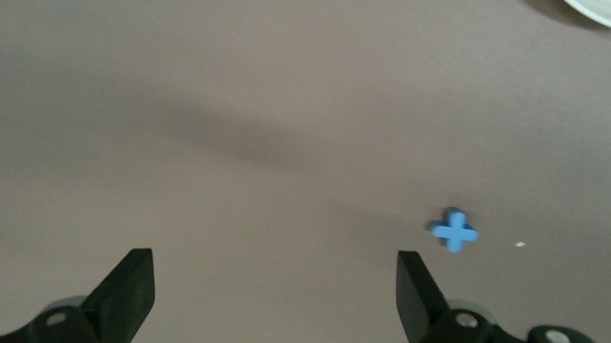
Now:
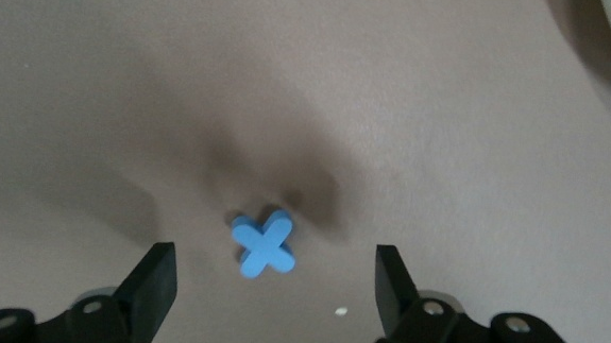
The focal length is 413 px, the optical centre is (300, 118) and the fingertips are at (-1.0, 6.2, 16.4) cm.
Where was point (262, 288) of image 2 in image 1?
[466, 253]
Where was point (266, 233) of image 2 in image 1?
[451, 225]
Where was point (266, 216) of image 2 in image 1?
[446, 215]
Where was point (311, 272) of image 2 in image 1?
[490, 231]
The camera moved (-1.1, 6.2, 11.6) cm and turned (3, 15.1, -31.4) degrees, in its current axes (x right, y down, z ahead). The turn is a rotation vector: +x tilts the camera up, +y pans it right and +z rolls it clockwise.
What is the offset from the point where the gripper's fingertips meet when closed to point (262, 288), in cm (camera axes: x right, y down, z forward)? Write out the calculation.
Match in image 1: (466, 253)
Lens distortion: small, but the parallax is too slight for a reliable depth
Depth by eye ≈ 17.7 cm
Right of the camera = (x - centre x) * depth / focal length = (262 - 300) * 17.7 / 413 = -1.6 cm
Down from the camera = (y - centre y) * depth / focal length = (288 - 118) * 17.7 / 413 = 7.3 cm
From the fingertips = (right, down, depth) - fingertips = (-1.6, 7.3, 17.7) - (-1.0, 6.2, 16.4) = (-0.6, 1.1, 1.3) cm
Would closing now pinch that exact spot? maybe
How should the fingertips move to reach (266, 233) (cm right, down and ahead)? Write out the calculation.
Match in image 1: (451, 225)
Lens distortion: small
Without the rotation = (451, 225) rotated by (-3, -15.1, 31.4) degrees = (262, 276)
Parallax in y = 276 - 233 = 43 px
Pixels from centre = 276 - 118 = 158 px
Depth = (focal length * move down - pixels from centre * move ahead) / parallax = (413 * 6.2 - 158 * 11.6) / 43 = (2560.6 - 1832.8) / 43 = 727.8 / 43 = 16.9 cm
Right of the camera = (x - centre x) * depth / focal length = (266 - 300) * 16.9 / 413 = -1.4 cm
Down from the camera = (y - centre y) * depth / focal length = (233 - 118) * 16.9 / 413 = 4.7 cm
From the fingertips = (right, down, depth) - fingertips = (-1.4, 4.7, 16.9) - (-1.0, 6.2, 16.4) = (-0.4, -1.5, 0.5) cm
Would closing now pinch that exact spot? maybe
